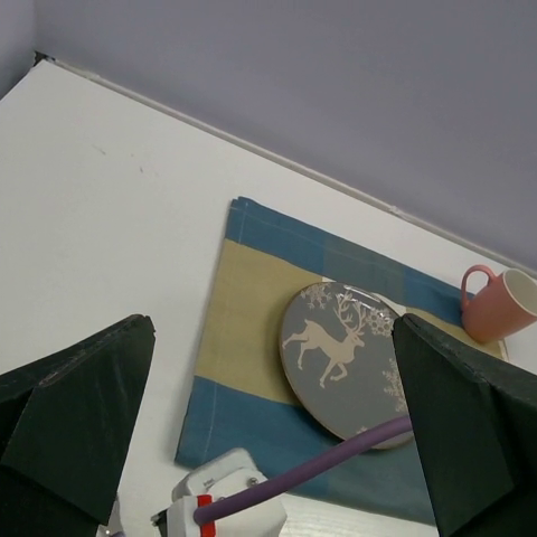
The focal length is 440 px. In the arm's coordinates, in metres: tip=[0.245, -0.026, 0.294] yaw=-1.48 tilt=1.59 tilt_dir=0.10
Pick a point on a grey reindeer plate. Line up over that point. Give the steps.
Grey reindeer plate: pixel (336, 335)
Where the gripper would land: (133, 506)
Error right in the picture ≈ 0.201 m
Error up in the picture ≈ 0.209 m
Picture right, in the arm's axes = (cos(yaw), sin(yaw)) = (cos(-1.48), sin(-1.48)) = (0.091, -0.996)
Picture up, in the arm's axes = (-sin(yaw), cos(yaw)) = (0.996, 0.091)
Move = error right × picture right + error up × picture up = 0.201 × (0.091, -0.996) + 0.209 × (0.996, 0.091) = (0.226, -0.181) m
Goal = tip + move = (0.245, -0.026) + (0.226, -0.181) = (0.471, -0.207) m
Distance to move = √(0.226² + (-0.181)²) = 0.290 m
Lined up to begin with (within 0.02 m)? 0.290 ≥ 0.02, so no
